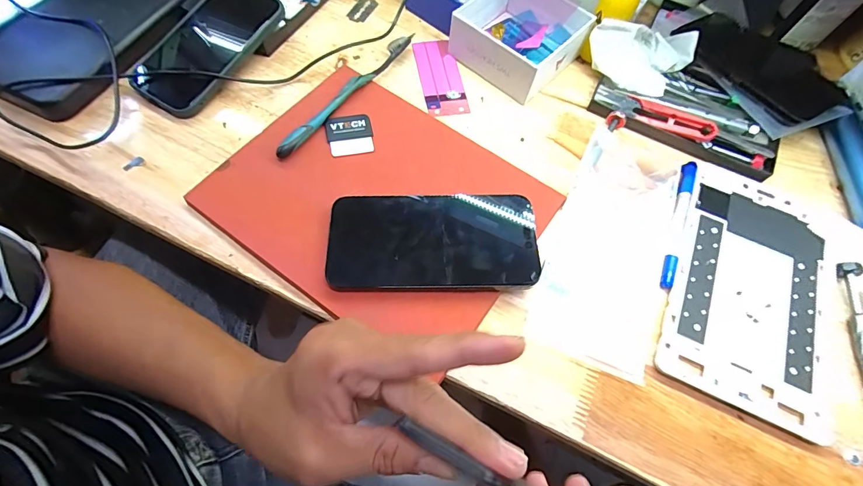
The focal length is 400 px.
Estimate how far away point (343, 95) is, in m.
0.37
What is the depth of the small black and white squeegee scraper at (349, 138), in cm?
35.7
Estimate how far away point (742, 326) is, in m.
0.32
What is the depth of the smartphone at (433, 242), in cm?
31.2
